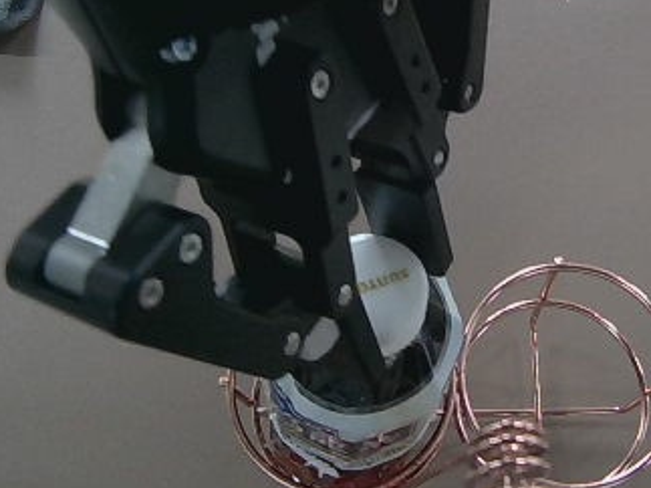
Between pixel (31, 418) and pixel (367, 390), which is further from where the shot was taken?
A: pixel (31, 418) B: pixel (367, 390)
A
Which is closest to the camera between pixel (504, 480) and pixel (41, 168)?
A: pixel (504, 480) B: pixel (41, 168)
A
What's the length of the vector from pixel (504, 480) to pixel (31, 418)?
A: 25 cm B: 16 cm
A
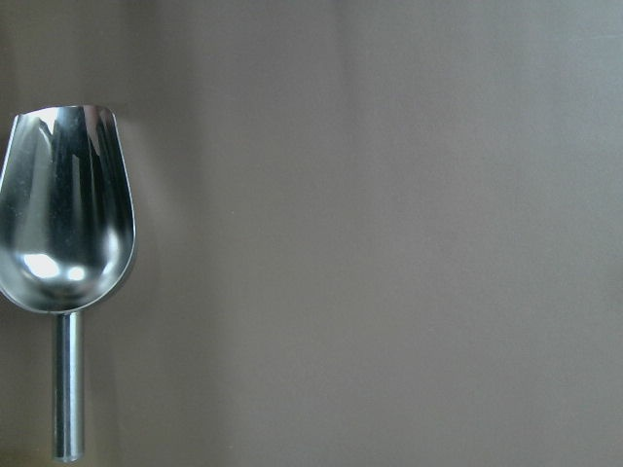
What's the length of the vector from pixel (142, 176) to pixel (281, 188)?
A: 22 cm B: 10 cm
B
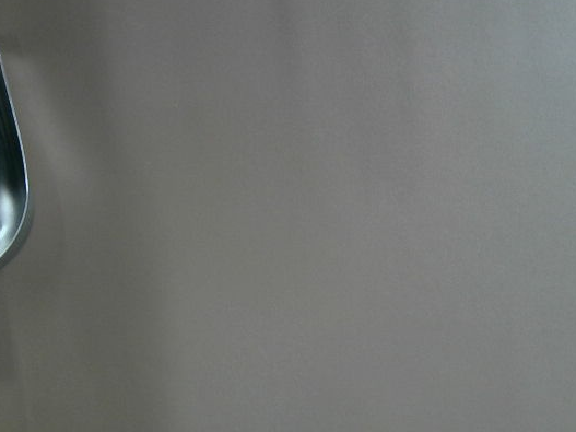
What's the length of the vector from pixel (571, 221) to pixel (107, 175)?
A: 30 cm B: 43 cm C: 22 cm D: 15 cm
A
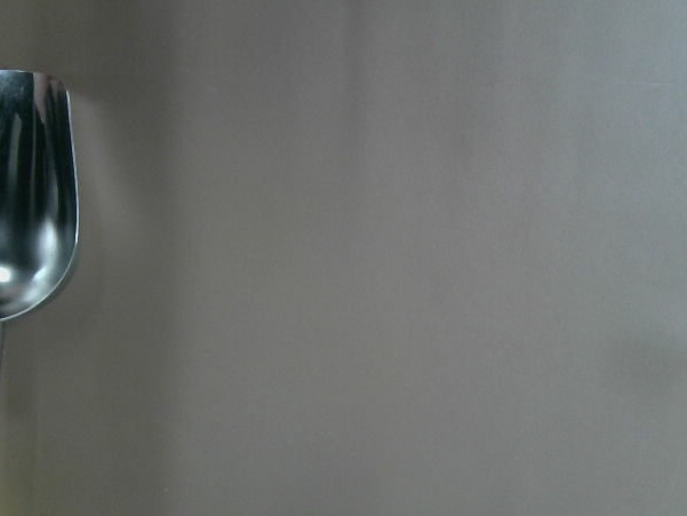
What's the length of the vector from pixel (471, 450) to pixel (10, 494)?
A: 17 cm B: 9 cm C: 31 cm
C
